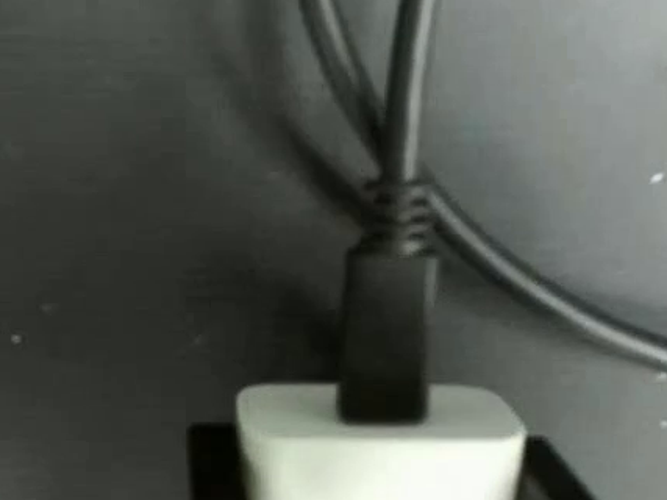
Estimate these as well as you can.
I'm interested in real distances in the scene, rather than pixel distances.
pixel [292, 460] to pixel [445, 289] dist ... 49 millimetres.
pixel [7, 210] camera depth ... 177 millimetres.
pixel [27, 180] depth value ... 177 millimetres.
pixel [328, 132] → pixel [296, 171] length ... 8 millimetres.
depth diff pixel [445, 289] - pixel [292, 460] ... 38 millimetres.
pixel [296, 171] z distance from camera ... 181 millimetres.
